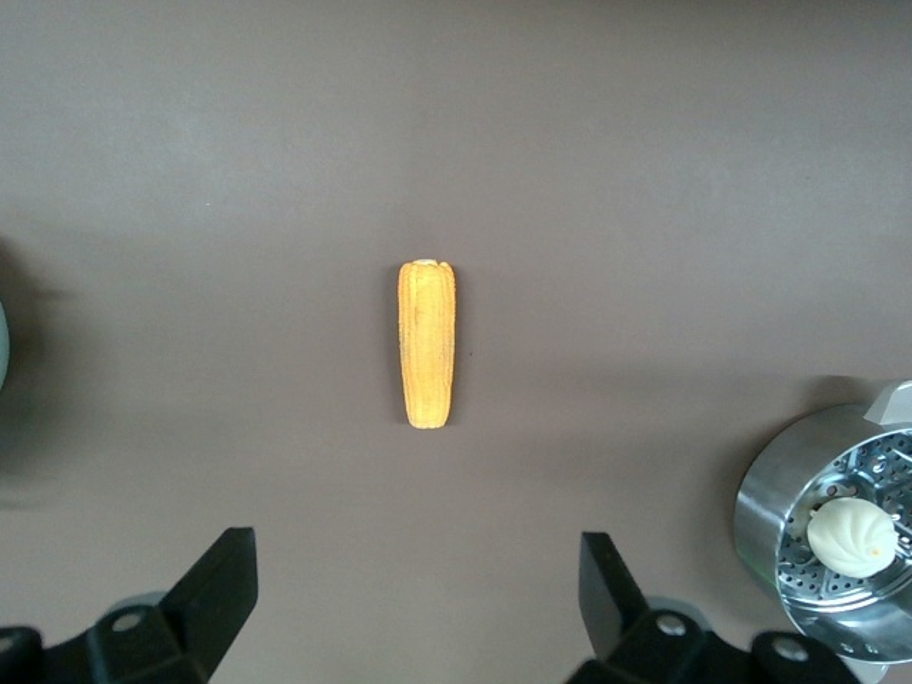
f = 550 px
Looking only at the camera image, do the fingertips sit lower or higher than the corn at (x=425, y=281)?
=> lower
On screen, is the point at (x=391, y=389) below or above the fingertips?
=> above
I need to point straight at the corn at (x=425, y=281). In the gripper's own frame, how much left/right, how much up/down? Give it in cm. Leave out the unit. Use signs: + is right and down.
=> [-1.6, -7.7]
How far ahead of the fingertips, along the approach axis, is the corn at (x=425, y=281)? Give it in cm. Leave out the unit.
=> 32.6
